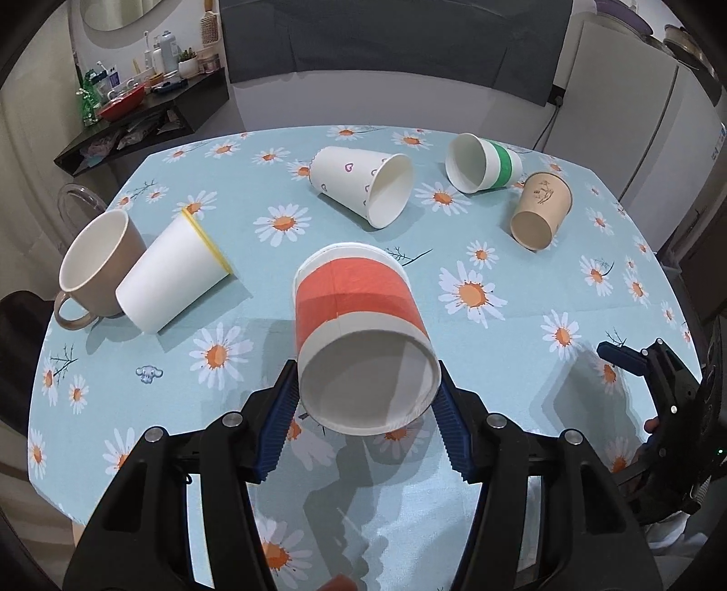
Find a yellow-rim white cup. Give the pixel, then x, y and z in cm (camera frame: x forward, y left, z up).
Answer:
(175, 275), at (17.3, 13.8, 1.5)

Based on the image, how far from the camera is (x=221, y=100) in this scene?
2.217 feet

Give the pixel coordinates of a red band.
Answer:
[359,287]

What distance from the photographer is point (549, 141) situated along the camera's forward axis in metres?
0.831

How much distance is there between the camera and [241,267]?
0.239 m

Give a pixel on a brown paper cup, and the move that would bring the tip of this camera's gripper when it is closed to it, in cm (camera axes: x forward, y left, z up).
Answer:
(541, 212), offset (10.2, -18.1, 12.0)

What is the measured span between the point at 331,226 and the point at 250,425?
0.223m

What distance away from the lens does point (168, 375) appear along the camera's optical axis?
178 mm

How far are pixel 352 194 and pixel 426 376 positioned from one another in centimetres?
18.7

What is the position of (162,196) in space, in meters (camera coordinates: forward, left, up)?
(0.302, 0.281, 0.140)

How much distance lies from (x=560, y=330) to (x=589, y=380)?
59 millimetres

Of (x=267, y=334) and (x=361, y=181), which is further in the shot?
(x=361, y=181)

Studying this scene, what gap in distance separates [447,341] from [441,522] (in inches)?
5.38

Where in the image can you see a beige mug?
[98, 266]

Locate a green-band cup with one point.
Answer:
[484,162]

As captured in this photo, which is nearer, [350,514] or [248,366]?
[350,514]

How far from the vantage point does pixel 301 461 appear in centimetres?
15.7

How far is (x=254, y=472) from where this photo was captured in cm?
6.1

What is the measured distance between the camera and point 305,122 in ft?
2.754

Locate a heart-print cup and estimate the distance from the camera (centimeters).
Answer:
(359, 184), 22.9 centimeters

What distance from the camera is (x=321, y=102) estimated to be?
2.565 ft

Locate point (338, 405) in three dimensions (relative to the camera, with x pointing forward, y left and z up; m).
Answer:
(0.101, 0.009, -0.042)

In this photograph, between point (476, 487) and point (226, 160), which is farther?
point (226, 160)
